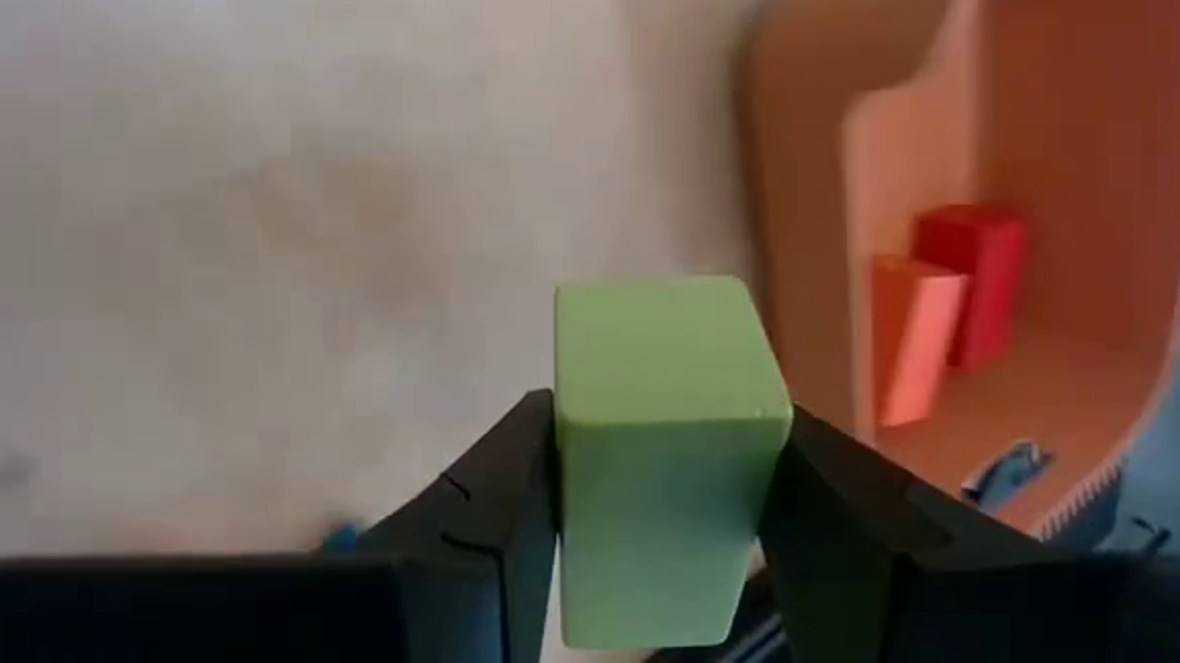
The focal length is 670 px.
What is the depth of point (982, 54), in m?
0.26
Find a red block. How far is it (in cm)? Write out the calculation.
Position in the image: (978, 275)
Endpoints: (969, 205), (969, 367)
Span in pixels = 367 - 205 = 162 px
Actual span ≈ 6.9 cm
Depth = focal length · actual span / span in pixels = 670 · 6.9 / 162 = 28.5 cm
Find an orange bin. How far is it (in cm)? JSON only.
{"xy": [1074, 234], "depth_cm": 26.1}
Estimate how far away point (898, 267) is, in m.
0.25
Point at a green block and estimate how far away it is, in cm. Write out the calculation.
Position in the image: (665, 445)
Endpoints: (562, 466), (778, 458)
Span in pixels = √((778 - 562)² + (466 - 458)²) = 216 px
Actual span ≈ 2.8 cm
Depth = focal length · actual span / span in pixels = 670 · 2.8 / 216 = 8.7 cm
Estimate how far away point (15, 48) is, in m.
0.12
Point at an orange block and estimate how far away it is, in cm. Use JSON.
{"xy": [917, 336], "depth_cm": 24.6}
